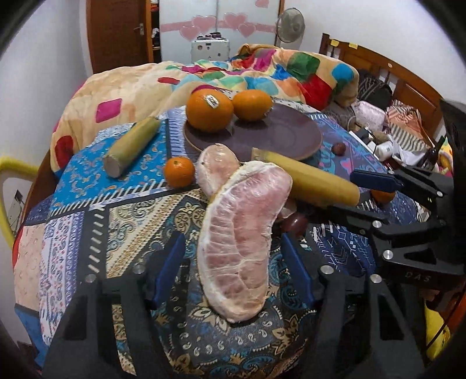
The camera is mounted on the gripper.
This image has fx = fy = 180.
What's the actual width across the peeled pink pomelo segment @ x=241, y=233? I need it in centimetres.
roughly 4.8 cm
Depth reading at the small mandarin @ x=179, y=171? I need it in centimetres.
roughly 16.9 cm
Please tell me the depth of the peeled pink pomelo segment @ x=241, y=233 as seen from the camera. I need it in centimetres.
roughly 11.1 cm
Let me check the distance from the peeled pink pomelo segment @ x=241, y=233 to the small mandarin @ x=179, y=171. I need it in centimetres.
roughly 9.4 cm
